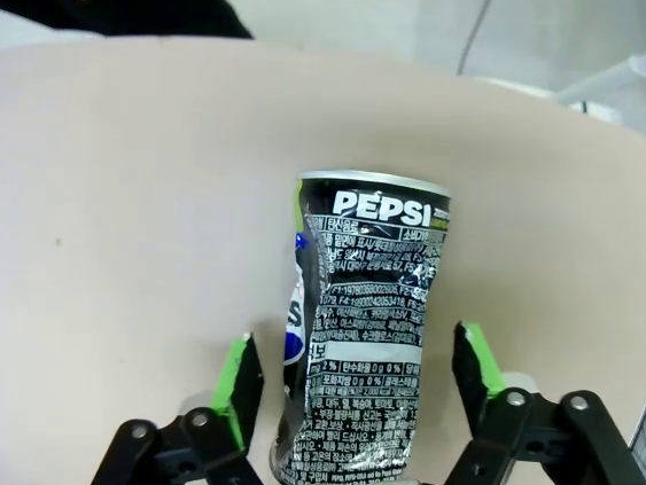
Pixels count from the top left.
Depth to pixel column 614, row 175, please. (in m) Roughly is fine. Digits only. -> 0.16
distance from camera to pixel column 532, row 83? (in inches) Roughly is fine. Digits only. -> 38
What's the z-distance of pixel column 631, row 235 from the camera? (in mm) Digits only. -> 159
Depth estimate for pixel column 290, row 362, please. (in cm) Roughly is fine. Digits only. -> 13
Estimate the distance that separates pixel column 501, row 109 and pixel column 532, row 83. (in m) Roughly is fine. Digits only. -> 1.02
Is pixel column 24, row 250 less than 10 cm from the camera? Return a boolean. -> False
